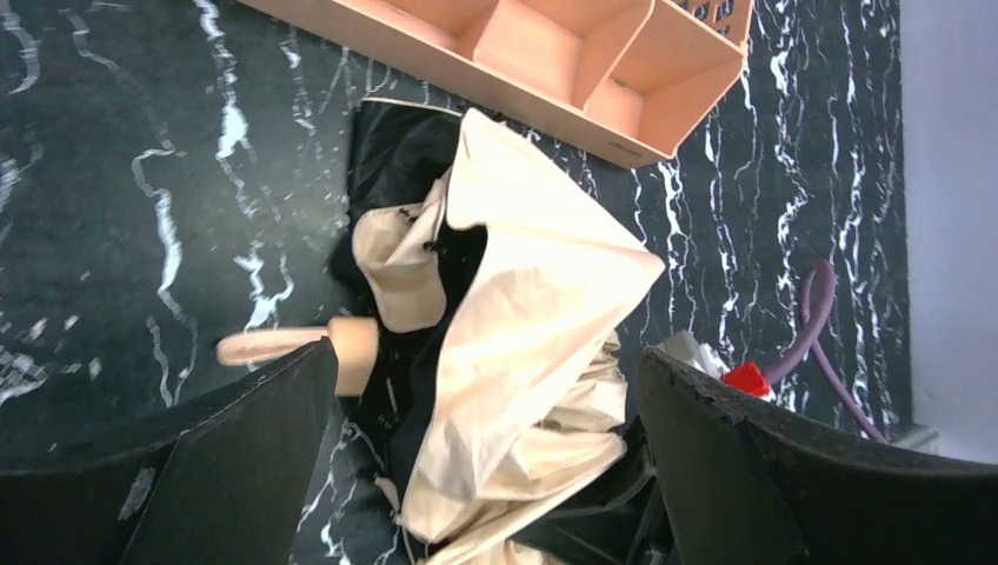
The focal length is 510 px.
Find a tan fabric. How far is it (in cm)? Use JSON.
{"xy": [514, 405], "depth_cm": 21.5}
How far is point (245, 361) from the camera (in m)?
0.249
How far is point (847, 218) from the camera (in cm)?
54.4
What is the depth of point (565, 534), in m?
0.318
